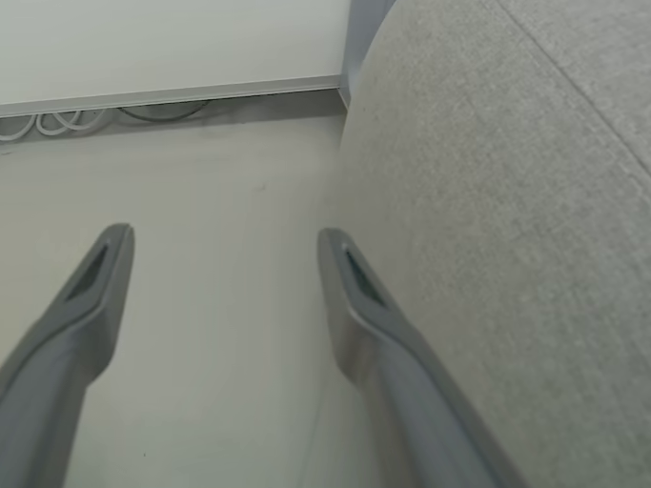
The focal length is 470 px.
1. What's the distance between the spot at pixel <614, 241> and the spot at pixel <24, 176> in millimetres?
approx 641 mm
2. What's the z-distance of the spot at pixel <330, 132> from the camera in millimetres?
674 mm, roughly.
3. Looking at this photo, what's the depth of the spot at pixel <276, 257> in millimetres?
I'd say 525 mm.
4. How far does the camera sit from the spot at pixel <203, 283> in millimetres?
The spot at pixel <203, 283> sits about 492 mm away.
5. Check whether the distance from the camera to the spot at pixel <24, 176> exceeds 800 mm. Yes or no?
No
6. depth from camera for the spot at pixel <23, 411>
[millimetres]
About 59 mm from the camera.
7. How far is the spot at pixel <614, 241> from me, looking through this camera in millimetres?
Around 146 mm.
